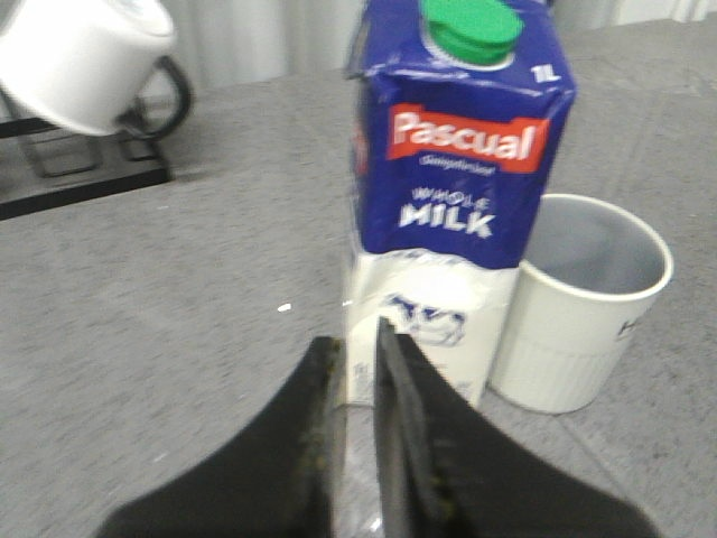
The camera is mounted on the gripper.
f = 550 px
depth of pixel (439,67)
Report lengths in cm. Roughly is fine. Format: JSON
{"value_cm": 18}
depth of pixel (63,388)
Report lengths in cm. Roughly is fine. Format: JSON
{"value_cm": 30}
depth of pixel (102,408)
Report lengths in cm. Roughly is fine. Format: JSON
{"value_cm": 29}
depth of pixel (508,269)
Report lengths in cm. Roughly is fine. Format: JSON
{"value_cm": 23}
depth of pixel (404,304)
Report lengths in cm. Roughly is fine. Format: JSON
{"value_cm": 25}
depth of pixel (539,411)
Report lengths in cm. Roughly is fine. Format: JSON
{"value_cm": 31}
